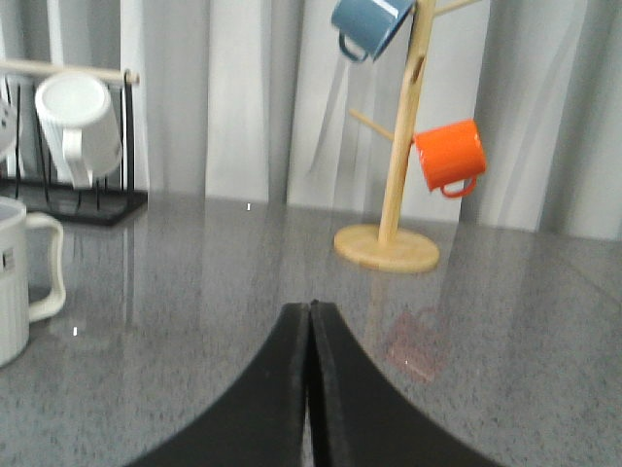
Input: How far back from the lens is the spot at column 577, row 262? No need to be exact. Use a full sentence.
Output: In this image, the depth of the spot at column 577, row 262 is roughly 25 in.
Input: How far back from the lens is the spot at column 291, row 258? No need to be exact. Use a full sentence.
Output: In this image, the depth of the spot at column 291, row 258 is roughly 22 in.
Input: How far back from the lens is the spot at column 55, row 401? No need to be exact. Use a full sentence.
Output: In this image, the depth of the spot at column 55, row 401 is roughly 11 in.
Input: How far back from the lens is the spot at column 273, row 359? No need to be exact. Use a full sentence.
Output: In this image, the depth of the spot at column 273, row 359 is roughly 3 in.
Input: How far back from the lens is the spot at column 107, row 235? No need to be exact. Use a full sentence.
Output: In this image, the depth of the spot at column 107, row 235 is roughly 22 in.
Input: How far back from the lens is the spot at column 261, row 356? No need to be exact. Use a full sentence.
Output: In this image, the depth of the spot at column 261, row 356 is roughly 3 in.
